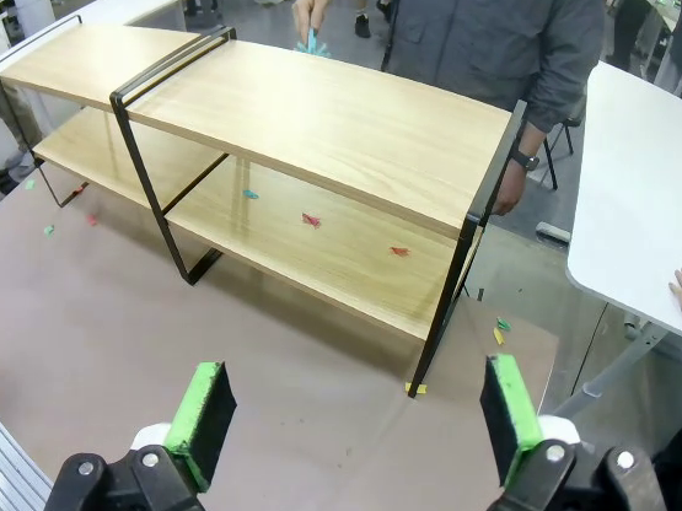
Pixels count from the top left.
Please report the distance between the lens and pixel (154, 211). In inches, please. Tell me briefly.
In this image, the depth of pixel (154, 211) is roughly 23.1 in.
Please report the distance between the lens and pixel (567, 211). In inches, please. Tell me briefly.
In this image, the depth of pixel (567, 211) is roughly 78.0 in.
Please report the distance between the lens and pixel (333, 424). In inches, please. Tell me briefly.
In this image, the depth of pixel (333, 424) is roughly 22.6 in.
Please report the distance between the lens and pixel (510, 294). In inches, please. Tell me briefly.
In this image, the depth of pixel (510, 294) is roughly 66.2 in.
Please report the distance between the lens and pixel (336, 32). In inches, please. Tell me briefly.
In this image, the depth of pixel (336, 32) is roughly 118.5 in.
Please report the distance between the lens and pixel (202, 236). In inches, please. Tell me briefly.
In this image, the depth of pixel (202, 236) is roughly 22.7 in.
